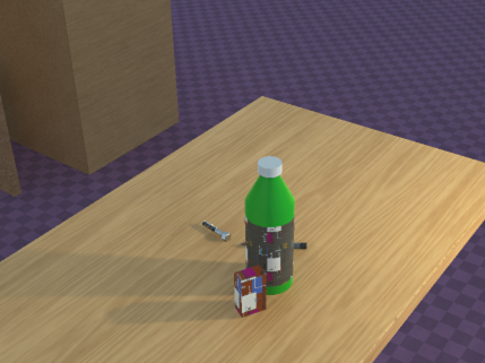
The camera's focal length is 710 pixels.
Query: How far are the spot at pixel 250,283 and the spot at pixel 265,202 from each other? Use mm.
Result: 104
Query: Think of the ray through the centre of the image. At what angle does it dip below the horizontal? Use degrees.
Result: 33
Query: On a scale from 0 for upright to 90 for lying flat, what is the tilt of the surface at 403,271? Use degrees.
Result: 90
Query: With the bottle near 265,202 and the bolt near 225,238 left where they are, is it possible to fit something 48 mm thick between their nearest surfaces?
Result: yes
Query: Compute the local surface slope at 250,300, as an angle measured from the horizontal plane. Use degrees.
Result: 90
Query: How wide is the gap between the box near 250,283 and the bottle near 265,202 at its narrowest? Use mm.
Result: 12
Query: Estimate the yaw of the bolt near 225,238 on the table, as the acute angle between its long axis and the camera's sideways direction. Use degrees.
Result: 45
